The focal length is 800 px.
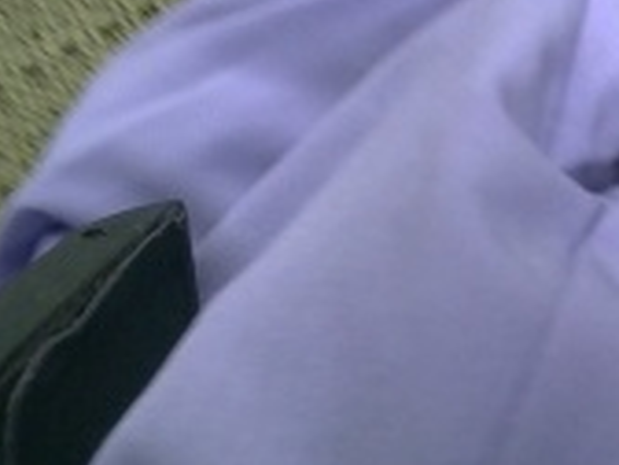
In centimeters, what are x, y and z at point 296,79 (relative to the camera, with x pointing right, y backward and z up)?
(-0.2, -16.8, 3.2)

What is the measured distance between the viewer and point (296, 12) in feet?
0.569

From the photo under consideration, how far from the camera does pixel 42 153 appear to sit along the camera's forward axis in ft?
0.651

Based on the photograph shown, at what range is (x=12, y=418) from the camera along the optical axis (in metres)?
0.068

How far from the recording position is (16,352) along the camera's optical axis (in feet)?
0.231

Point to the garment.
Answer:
(561, 348)

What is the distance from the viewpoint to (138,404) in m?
0.079

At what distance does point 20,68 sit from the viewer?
207mm

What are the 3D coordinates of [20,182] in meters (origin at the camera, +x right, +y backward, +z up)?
(-0.063, -0.195, 0.012)

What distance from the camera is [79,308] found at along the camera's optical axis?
7.8cm

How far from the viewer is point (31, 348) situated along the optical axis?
2.82 inches
